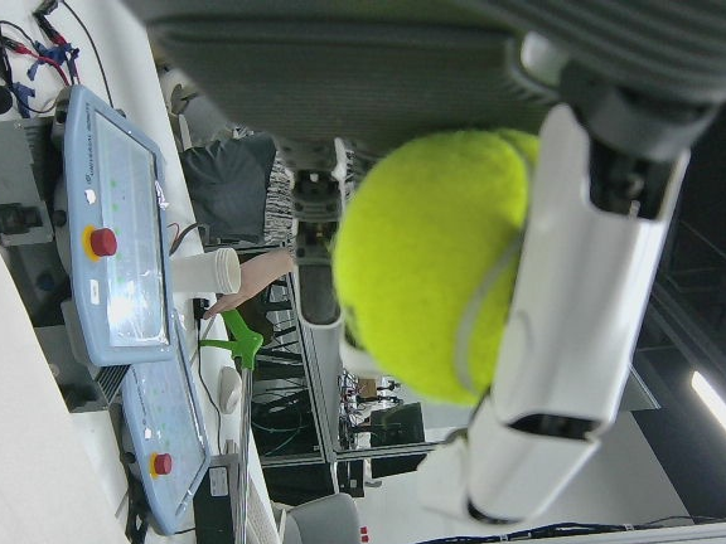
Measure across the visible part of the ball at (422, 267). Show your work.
Physical span ≈ 4.7 cm
Endpoints: (398, 379), (452, 133)
Span in the image = √((452 - 398)² + (379 - 133)²) = 252 px
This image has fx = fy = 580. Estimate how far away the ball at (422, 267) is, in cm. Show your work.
Depth = focal length · physical span / span in the image = 580 · 4.7 / 252 = 10.8 cm
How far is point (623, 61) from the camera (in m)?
0.062
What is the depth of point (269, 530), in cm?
146.6
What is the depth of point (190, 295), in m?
1.126
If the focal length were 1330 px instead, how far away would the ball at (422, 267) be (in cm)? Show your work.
Depth = focal length · physical span / span in the image = 1330 · 4.7 / 252 = 24.8 cm
